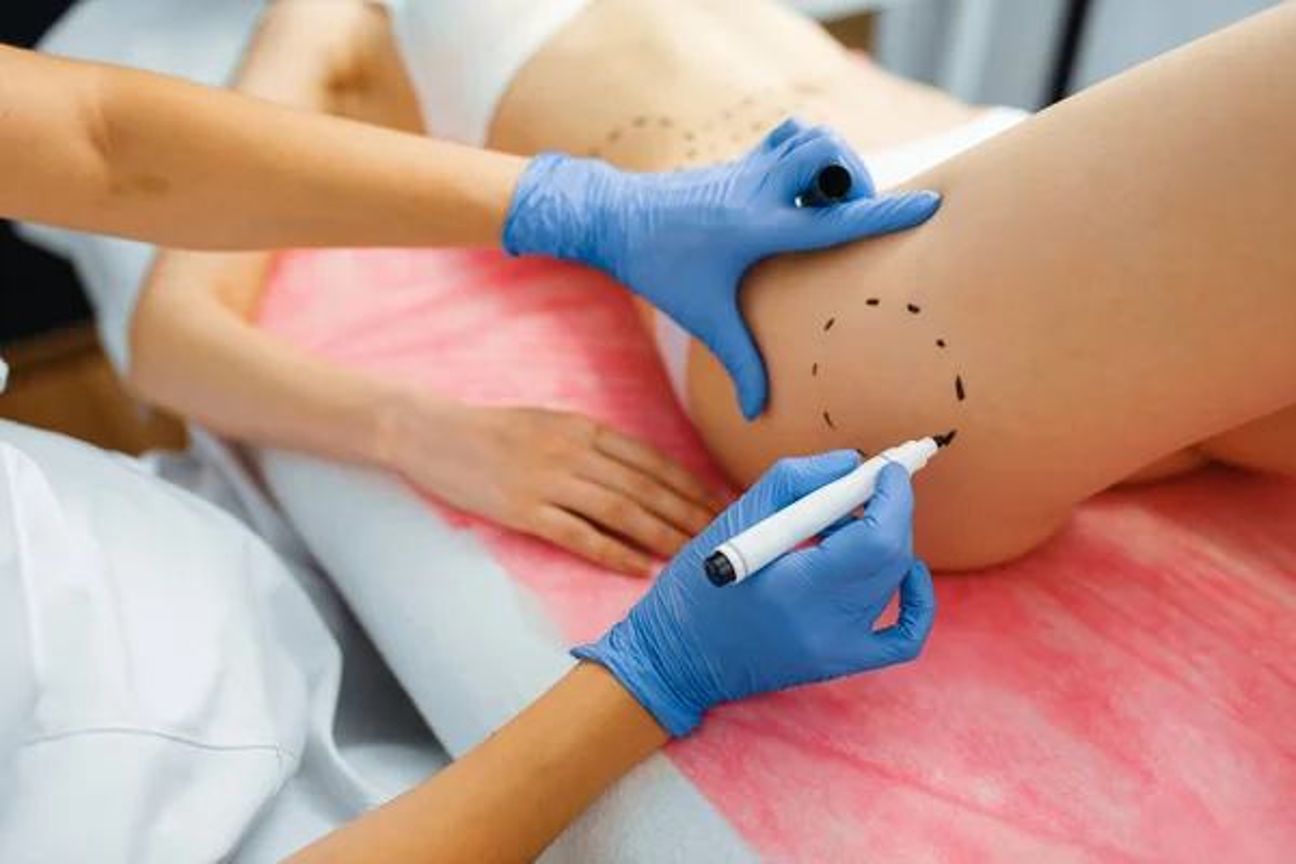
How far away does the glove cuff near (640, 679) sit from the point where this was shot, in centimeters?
63.8 cm
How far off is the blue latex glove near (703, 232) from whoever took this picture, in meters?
0.700 m
